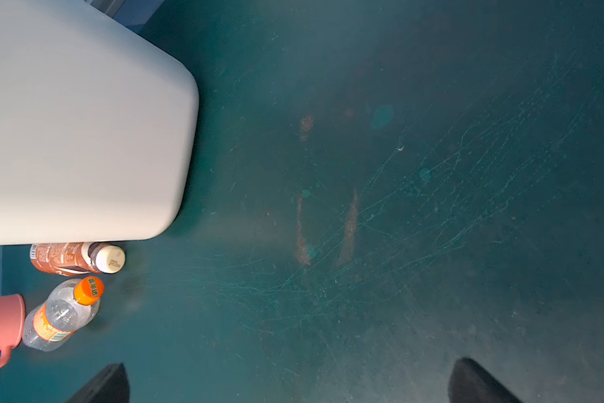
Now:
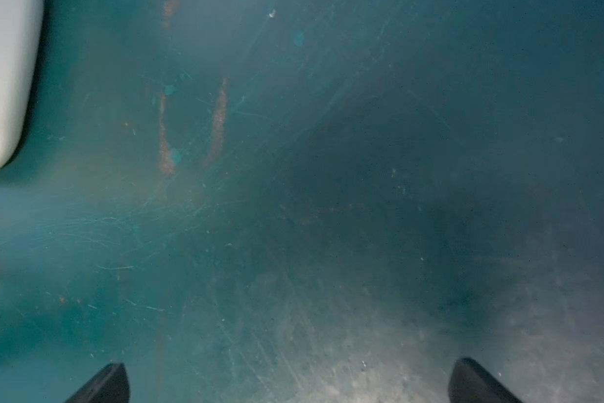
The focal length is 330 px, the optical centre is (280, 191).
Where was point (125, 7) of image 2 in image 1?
[267, 115]
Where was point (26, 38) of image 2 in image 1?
[189, 134]
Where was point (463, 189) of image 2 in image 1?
[582, 344]
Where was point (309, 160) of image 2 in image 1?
[433, 283]
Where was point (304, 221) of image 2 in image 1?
[427, 334]
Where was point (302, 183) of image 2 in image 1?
[426, 301]
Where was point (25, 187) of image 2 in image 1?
[182, 246]
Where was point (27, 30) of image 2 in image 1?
[189, 127]
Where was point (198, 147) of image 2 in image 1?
[331, 248]
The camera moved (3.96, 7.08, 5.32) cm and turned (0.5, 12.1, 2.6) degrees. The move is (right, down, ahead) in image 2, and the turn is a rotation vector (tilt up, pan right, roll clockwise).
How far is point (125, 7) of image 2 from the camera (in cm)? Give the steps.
In image 1: (267, 115)
Lens distortion: small, but non-square pixels can throw off triangulation
Depth by eye ≈ 26.0 cm
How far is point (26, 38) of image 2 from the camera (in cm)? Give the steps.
In image 1: (189, 134)
Lens distortion: small, but non-square pixels can throw off triangulation
Depth by eye ≈ 27.8 cm
